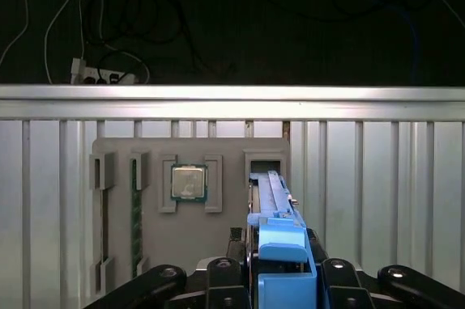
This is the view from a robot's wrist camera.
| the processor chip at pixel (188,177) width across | 35 mm. |
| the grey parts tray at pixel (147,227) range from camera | 333 mm. |
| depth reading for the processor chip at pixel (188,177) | 325 mm. |
